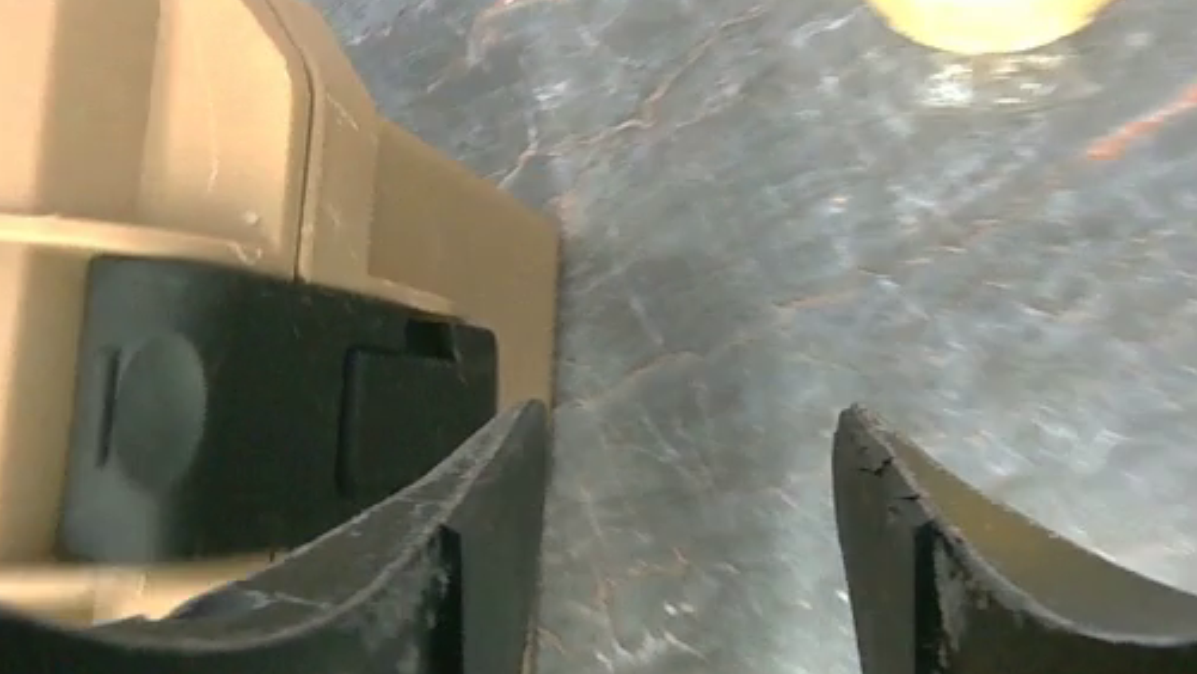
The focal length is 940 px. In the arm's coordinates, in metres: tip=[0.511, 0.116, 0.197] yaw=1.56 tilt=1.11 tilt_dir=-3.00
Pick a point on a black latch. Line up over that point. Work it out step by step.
Black latch: at (252, 407)
Going straight down, the gripper lands at: (850, 466)
Offset right in the picture ~ -0.075 m
Offset up in the picture ~ 0.005 m
Picture right, in the arm's axes = (cos(yaw), sin(yaw)) = (cos(1.56), sin(1.56)) = (0.011, 1.000)
Picture up, in the arm's axes = (-sin(yaw), cos(yaw)) = (-1.000, 0.011)
Move = offset right * picture right + offset up * picture up = -0.075 * (0.011, 1.000) + 0.005 * (-1.000, 0.011) = (-0.006, -0.075) m
Goal = tip + move = (0.511, 0.116) + (-0.006, -0.075) = (0.505, 0.041) m
Length of the move = sqrt((-0.006)**2 + (-0.075)**2) = 0.075 m
Lined up before moving (within 0.02 m)? 0.075 >= 0.02, so no
